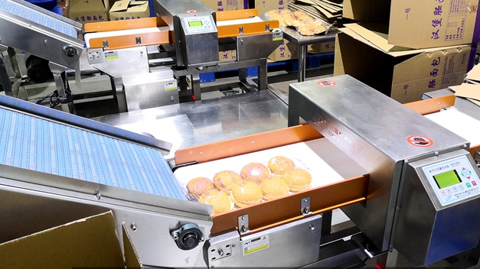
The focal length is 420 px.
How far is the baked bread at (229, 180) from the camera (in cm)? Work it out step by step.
Edge pixels: (234, 171), (218, 189)
Physical span ~ 8.1 cm
Apparent span = sqrt((234 - 218)**2 + (189 - 171)**2) = 24 px
Depth = focal length * physical span / apparent span = 420 * 8.1 / 24 = 141.8 cm
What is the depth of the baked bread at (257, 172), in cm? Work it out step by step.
Edge pixels: (240, 173), (271, 173)
Physical span ~ 10.7 cm
Apparent span = 271 - 240 = 31 px
Depth = focal length * physical span / apparent span = 420 * 10.7 / 31 = 145.0 cm
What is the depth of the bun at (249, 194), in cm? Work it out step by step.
Edge pixels: (231, 194), (262, 194)
Physical span ~ 10.2 cm
Apparent span = 262 - 231 = 31 px
Depth = focal length * physical span / apparent span = 420 * 10.2 / 31 = 138.2 cm
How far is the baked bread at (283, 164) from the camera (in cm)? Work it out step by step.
Edge pixels: (267, 166), (295, 166)
Physical span ~ 10.0 cm
Apparent span = 295 - 267 = 28 px
Depth = focal length * physical span / apparent span = 420 * 10.0 / 28 = 150.0 cm
